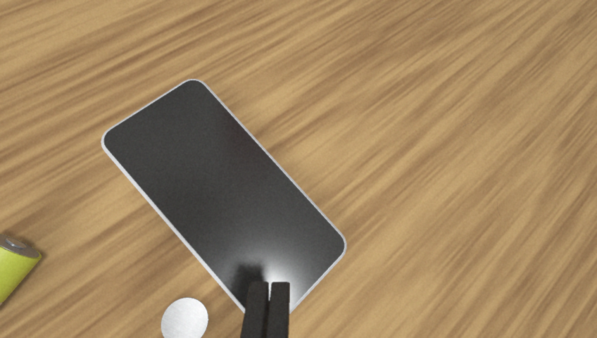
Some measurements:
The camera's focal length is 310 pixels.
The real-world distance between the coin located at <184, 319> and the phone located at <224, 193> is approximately 7cm.
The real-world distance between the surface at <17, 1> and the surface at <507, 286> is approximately 38cm.
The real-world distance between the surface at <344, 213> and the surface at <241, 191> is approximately 7cm.
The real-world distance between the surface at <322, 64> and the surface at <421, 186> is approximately 12cm.
